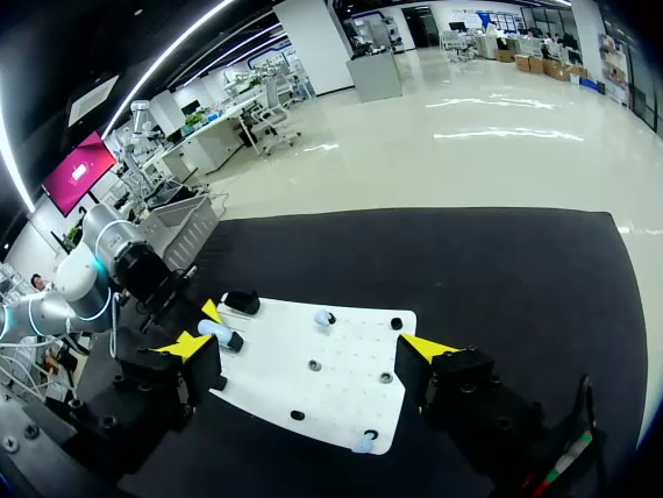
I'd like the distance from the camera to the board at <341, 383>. Looks like 231 mm.
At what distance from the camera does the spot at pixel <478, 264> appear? Roughly 273 mm from the viewpoint.
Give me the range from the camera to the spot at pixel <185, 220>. The camera is 462 mm from the spot at pixel <185, 220>.
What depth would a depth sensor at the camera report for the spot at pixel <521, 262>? About 248 mm from the camera.
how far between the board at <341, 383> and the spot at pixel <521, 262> They're about 266 mm apart.
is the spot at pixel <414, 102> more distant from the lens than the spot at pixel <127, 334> Yes
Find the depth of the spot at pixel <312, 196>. Roughly 2010 mm.
